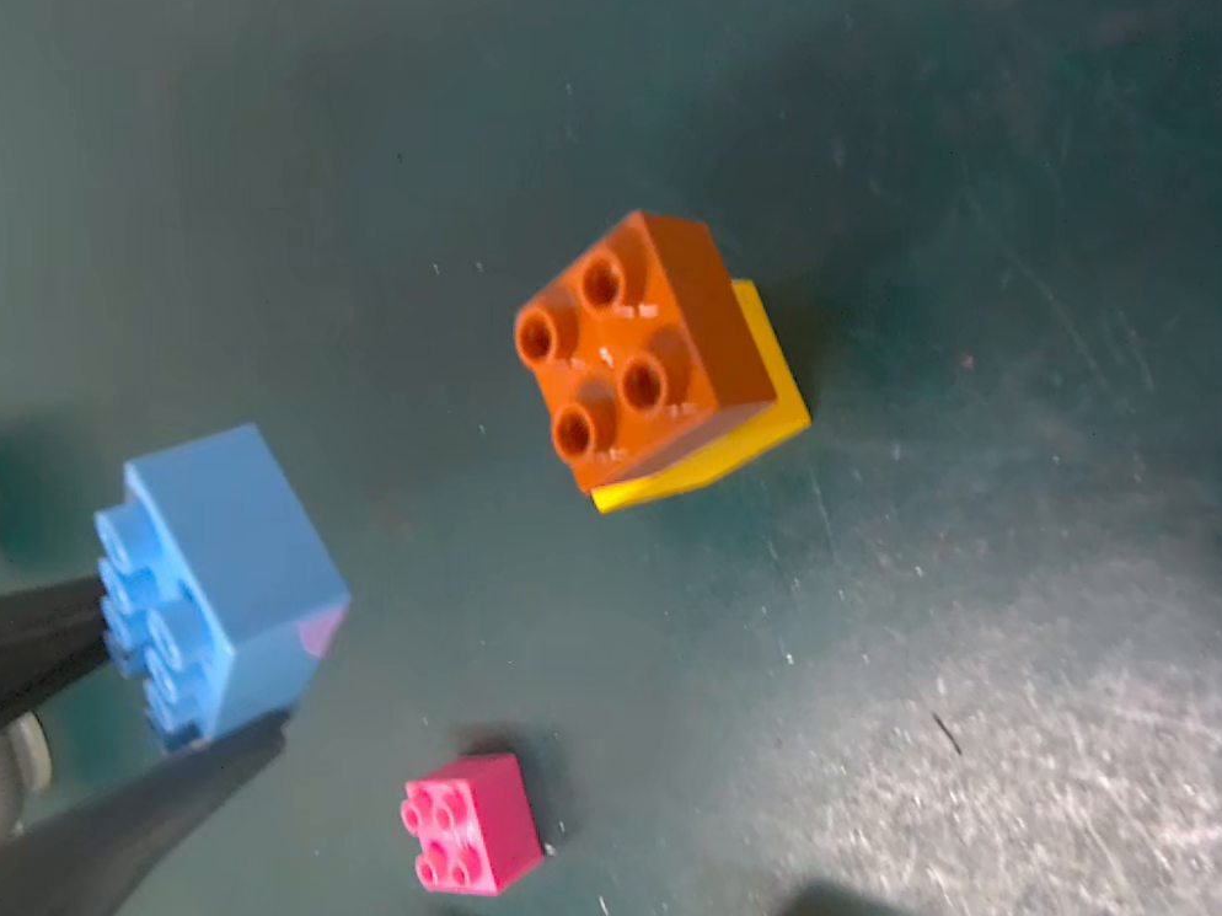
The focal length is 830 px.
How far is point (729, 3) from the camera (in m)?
0.175
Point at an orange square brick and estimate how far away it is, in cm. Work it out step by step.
Location: (634, 344)
Edges: (539, 386), (738, 303)
Size in pixels = sqrt((738 - 539)^2 + (386 - 303)^2) = 216 px
True size ≈ 3.6 cm
Distance = focal length * true size / size in pixels = 830 * 3.6 / 216 = 13.8 cm
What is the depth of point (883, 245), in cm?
16.3
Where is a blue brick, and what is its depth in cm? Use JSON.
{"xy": [225, 585], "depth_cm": 11.9}
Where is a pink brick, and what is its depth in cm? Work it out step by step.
Location: (462, 812)
Edges: (421, 842), (530, 812)
Size in pixels = sqrt((530 - 421)^2 + (842 - 812)^2) = 113 px
True size ≈ 3.5 cm
Distance = focal length * true size / size in pixels = 830 * 3.5 / 113 = 25.7 cm
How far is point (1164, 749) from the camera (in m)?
0.148
